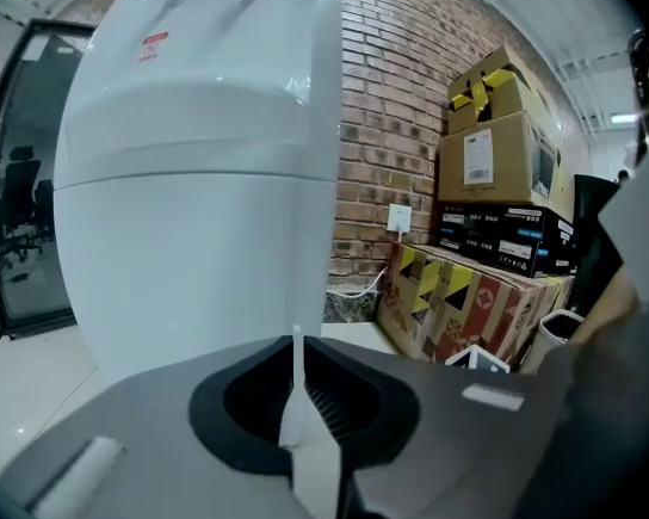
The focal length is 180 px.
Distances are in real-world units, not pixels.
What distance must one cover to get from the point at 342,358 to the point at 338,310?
556 millimetres

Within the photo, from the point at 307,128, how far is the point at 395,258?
0.523 metres

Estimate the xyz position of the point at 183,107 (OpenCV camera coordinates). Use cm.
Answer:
(-9.4, -10.4, 7.6)

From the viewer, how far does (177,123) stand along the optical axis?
78 mm

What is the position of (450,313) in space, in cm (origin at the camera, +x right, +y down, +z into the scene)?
(26.8, 11.5, 34.3)

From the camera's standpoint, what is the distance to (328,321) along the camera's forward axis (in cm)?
62.2

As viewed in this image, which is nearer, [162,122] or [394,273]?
[162,122]

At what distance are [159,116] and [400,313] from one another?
61.9cm

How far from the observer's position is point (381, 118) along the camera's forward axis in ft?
1.586

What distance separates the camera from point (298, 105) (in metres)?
0.101

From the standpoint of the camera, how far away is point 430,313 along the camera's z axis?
0.401 metres

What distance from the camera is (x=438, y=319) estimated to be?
0.374 m

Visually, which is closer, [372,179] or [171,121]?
[171,121]

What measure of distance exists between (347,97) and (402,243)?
50.4 centimetres

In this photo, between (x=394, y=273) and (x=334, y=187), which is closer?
(x=334, y=187)

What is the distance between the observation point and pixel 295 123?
10.4cm

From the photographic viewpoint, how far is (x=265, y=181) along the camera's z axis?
11.3 centimetres

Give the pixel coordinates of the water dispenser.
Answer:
(196, 220)
